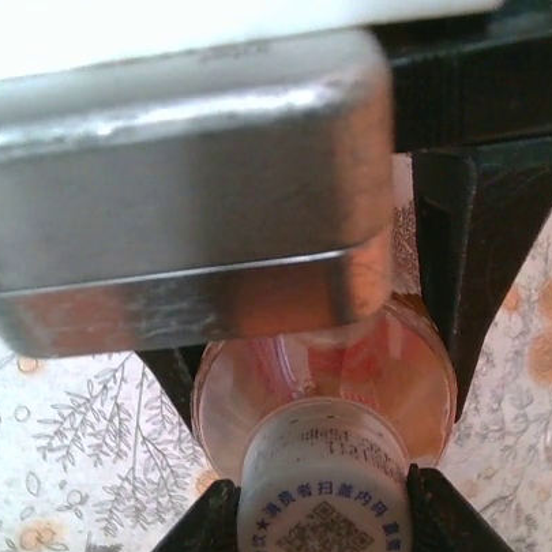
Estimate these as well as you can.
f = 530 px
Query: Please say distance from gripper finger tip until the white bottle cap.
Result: 1.1 cm
